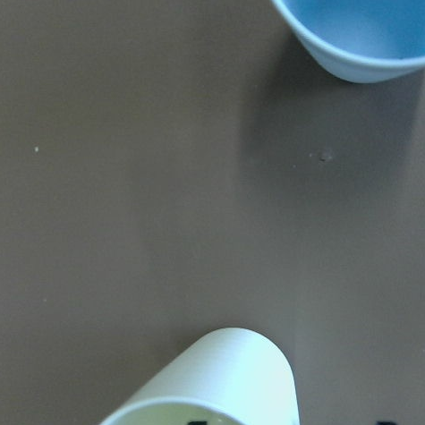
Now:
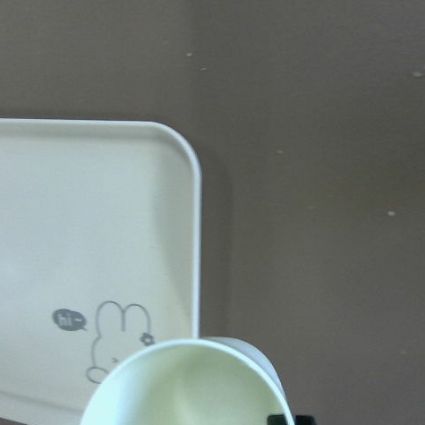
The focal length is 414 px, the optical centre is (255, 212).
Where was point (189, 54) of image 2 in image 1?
out of view
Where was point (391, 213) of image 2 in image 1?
[36, 148]
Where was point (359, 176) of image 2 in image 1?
[6, 105]
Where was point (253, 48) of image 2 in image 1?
out of view
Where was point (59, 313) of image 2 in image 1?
out of view
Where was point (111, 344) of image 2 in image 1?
out of view
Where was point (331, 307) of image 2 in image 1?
out of view
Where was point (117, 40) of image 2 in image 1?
out of view
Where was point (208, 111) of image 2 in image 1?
out of view
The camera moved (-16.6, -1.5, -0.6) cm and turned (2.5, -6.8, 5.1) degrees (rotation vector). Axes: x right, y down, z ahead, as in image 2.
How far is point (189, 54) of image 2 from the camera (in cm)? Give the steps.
Match in image 1: out of view, so can't triangulate
Depth by eye: about 25.6 cm
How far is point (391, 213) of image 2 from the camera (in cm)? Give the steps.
Match in image 1: (36, 148)
Lens distortion: small
With the camera's turn undone = (36, 148) rotated by (-2.5, 6.8, -5.1) degrees = (93, 186)
Parallax in x = 93 - 391 = -298 px
Pixels from centre = 93 - 255 = -162 px
Depth = (focal length * move right - pixels from centre * move ahead) / parallax = (414 * (-16.6) - (-162) * (-0.6)) / (-298) = (-6872.4 - 97.2) / (-298) = -6969.6 / (-298) = 23.4 cm
